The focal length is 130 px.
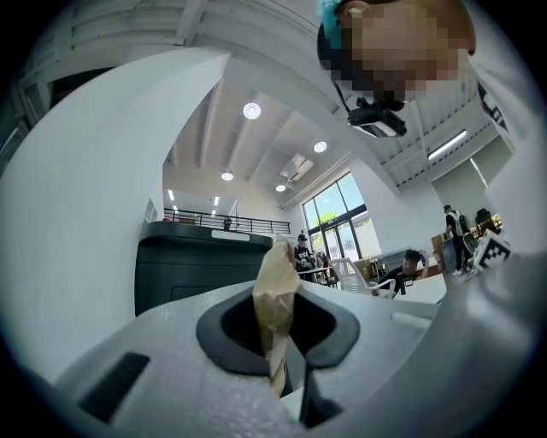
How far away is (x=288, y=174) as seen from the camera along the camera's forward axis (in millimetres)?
5504

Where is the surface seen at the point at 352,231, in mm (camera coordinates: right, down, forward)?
(3149, 611, 4672)

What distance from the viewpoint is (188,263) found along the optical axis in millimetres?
314

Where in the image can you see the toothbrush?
(276, 287)

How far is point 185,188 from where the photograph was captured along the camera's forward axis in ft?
15.629

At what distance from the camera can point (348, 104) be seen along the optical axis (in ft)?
3.845

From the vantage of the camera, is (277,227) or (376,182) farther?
(277,227)

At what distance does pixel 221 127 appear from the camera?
399.9cm

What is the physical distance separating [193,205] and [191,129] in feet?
9.946

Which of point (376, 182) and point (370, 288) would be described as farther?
point (376, 182)

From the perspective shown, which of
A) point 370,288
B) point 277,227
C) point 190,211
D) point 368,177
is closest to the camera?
point 370,288

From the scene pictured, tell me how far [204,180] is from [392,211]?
289.59 inches

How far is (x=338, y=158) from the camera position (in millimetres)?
4693

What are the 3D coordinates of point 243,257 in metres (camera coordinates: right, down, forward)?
(-0.111, 0.149, 0.450)

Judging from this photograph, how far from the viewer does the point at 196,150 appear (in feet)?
15.217

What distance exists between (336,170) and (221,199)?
206.16 inches

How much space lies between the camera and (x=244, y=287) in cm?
8.9

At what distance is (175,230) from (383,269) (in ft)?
15.863
